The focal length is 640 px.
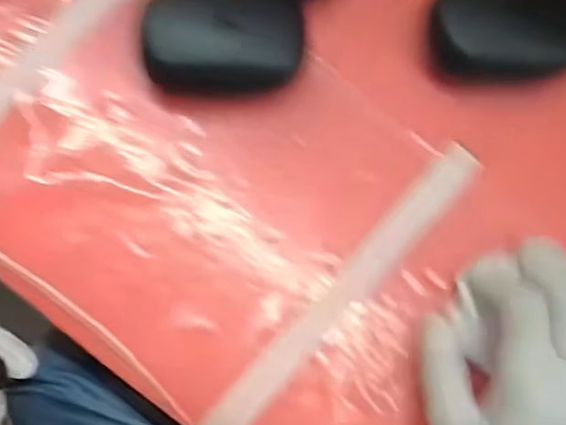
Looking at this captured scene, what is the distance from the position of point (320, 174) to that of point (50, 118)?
0.146m

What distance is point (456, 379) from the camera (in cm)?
31.0

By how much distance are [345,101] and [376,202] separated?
0.184ft

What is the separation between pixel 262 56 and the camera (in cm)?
32.7

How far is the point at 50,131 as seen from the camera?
13.17 inches

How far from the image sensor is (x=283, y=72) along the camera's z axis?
33.6cm

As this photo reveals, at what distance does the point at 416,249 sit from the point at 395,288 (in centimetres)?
2.5

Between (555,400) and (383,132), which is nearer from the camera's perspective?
(555,400)

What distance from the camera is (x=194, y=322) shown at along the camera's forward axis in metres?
0.326

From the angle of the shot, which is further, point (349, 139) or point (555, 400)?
point (349, 139)

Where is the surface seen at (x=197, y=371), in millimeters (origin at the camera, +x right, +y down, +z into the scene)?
(-45, 83, 322)

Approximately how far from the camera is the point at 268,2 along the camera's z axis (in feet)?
1.075

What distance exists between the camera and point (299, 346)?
332mm

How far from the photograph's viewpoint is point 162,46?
318mm

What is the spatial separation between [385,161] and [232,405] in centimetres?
15.2

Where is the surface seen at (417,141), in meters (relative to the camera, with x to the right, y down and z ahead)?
(0.071, -0.036, 0.352)

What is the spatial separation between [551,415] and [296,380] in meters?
0.121

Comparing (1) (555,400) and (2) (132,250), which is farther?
(2) (132,250)

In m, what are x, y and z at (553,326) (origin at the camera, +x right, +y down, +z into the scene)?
(0.127, 0.055, 0.307)

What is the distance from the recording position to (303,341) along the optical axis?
0.332m

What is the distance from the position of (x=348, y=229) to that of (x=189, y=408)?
0.126 m
